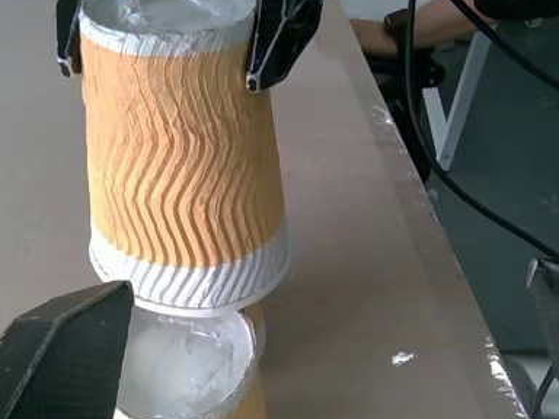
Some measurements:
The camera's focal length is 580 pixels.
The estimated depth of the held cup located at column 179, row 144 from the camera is 15.9 centimeters.
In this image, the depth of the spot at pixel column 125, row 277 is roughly 17.8 centimeters.
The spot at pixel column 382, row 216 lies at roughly 35.8 centimeters from the camera.
